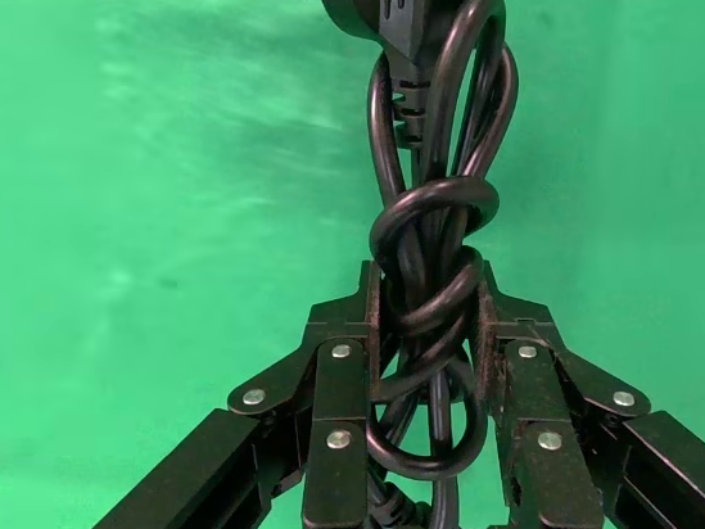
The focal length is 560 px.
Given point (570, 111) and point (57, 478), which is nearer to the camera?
point (570, 111)

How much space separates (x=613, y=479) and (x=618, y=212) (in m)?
0.138

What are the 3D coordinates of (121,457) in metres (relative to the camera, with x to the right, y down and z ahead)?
(-0.107, 0.090, 0.264)

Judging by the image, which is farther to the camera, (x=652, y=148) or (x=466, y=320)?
(x=652, y=148)

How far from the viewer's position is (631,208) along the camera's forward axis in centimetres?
21.3

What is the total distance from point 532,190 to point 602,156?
0.029m

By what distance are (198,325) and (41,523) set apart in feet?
0.451

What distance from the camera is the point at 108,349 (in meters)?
0.249

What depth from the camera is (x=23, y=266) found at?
0.791 feet

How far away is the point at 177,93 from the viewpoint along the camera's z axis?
0.216 meters

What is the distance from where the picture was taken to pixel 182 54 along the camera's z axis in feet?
0.694

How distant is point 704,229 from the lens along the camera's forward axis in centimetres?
21.2

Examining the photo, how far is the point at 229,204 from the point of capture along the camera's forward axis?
22.6cm

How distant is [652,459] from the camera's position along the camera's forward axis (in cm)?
9.3

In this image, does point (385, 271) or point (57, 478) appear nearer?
point (385, 271)

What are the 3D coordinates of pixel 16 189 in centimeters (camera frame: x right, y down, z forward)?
(-13.3, -3.0, 23.2)

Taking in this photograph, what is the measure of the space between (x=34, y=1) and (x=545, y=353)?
8.49 inches

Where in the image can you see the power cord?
(433, 218)
